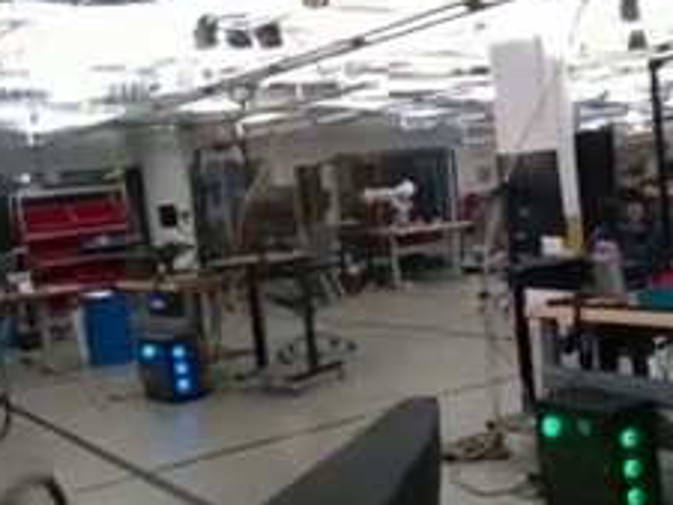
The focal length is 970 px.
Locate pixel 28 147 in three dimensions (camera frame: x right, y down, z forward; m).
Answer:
(-1.789, -0.619, 6.178)

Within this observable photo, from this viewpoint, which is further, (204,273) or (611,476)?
(204,273)

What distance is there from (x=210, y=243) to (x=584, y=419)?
3.34 m

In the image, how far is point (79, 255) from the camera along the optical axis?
20.769 feet

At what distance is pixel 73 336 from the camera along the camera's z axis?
7.05 meters

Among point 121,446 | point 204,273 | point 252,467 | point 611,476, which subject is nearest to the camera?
point 611,476

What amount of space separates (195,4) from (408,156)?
1.56m

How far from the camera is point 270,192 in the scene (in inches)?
252.18

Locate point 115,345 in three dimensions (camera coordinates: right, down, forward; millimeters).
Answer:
(-1483, 641, 7031)

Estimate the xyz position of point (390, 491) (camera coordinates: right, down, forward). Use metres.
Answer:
(0.005, 0.020, 0.081)

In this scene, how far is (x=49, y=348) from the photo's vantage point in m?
7.03

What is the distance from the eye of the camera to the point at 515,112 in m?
5.41

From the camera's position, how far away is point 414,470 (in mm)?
88

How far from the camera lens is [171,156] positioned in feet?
21.05

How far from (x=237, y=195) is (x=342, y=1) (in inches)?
55.05

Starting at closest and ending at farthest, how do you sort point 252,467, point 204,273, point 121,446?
point 252,467 < point 121,446 < point 204,273

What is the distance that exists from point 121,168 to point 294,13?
1.46 metres

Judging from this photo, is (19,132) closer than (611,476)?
No

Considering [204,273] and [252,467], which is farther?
[204,273]

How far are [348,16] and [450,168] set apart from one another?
1.13 m

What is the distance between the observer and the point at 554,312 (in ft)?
13.05

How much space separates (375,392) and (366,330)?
1183 mm

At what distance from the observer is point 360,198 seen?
20.934ft
